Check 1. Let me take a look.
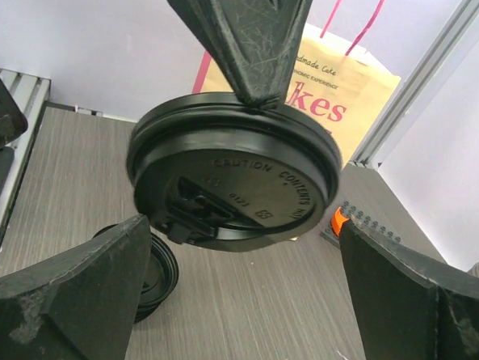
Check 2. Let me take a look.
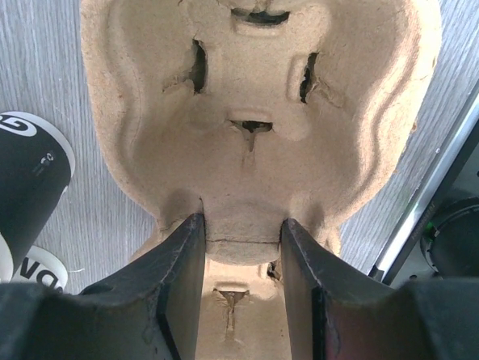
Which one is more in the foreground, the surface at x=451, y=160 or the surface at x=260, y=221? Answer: surface at x=260, y=221
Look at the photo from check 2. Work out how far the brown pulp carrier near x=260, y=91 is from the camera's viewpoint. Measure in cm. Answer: 15.3
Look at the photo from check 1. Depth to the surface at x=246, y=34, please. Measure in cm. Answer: 11.4
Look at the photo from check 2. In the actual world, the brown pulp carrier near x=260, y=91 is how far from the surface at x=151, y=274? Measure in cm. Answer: 9.6
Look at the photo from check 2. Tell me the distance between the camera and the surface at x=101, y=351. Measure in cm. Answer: 5.1
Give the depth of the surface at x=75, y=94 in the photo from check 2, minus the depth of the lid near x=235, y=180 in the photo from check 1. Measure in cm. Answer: 9.6
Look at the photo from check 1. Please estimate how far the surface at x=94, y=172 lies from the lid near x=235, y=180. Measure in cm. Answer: 42.4
